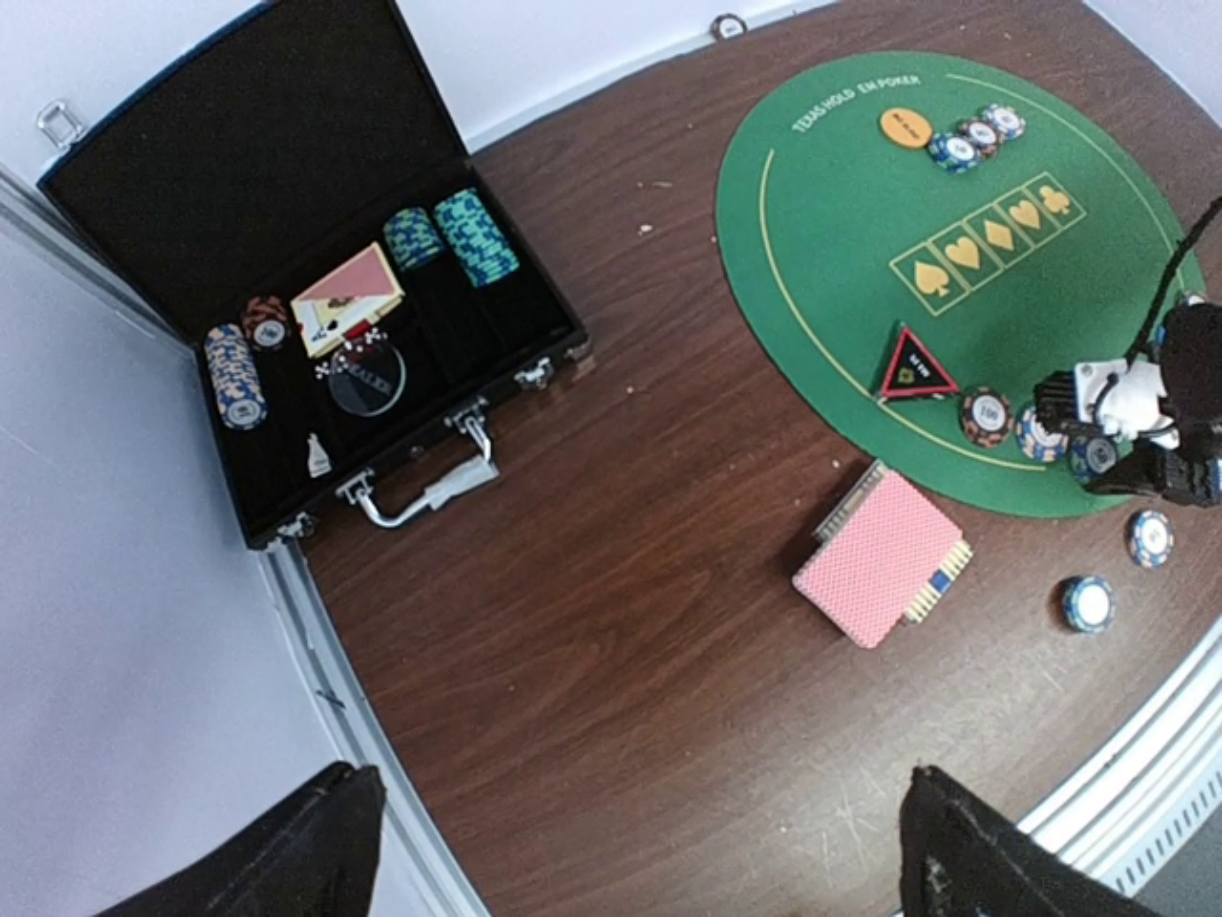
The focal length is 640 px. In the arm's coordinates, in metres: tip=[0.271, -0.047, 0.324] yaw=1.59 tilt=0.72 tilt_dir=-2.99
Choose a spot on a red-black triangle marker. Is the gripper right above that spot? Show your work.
Red-black triangle marker: pixel (913, 371)
Where the gripper would land: (690, 702)
Offset right in the picture ≈ 0.164 m
Offset up in the picture ≈ 0.219 m
Picture right, in the arm's axes = (cos(yaw), sin(yaw)) = (cos(1.59), sin(1.59)) = (-0.019, 1.000)
Picture up, in the arm's axes = (-sin(yaw), cos(yaw)) = (-1.000, -0.019)
Move = offset right × picture right + offset up × picture up = 0.164 × (-0.019, 1.000) + 0.219 × (-1.000, -0.019) = (-0.222, 0.160) m
Goal = tip + move = (0.271, -0.047) + (-0.222, 0.160) = (0.049, 0.113) m
Length of the move = √((-0.222)² + 0.160²) = 0.274 m
Lined up (within 0.02 m)? 0.274 ≥ 0.02, so no
